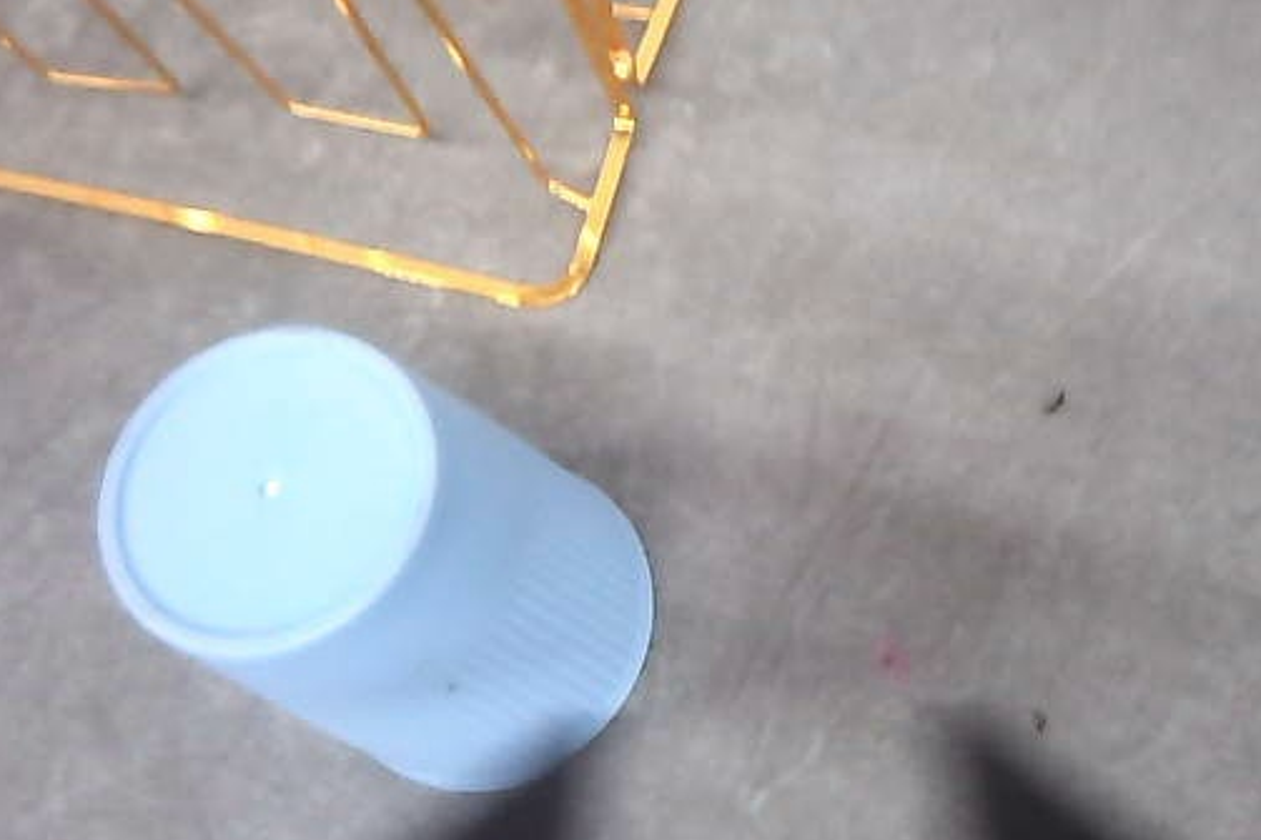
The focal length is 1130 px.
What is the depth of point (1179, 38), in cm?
32.1
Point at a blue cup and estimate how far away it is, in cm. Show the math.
Location: (324, 527)
Edge pixels: (292, 711), (464, 404)
Apparent size = √((464 - 292)² + (711 - 404)²) = 352 px
Real size ≈ 6.0 cm
Distance = focal length × real size / apparent size = 1130 × 6.0 / 352 = 19.3 cm
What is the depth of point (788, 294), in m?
0.31
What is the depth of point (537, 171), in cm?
32.3
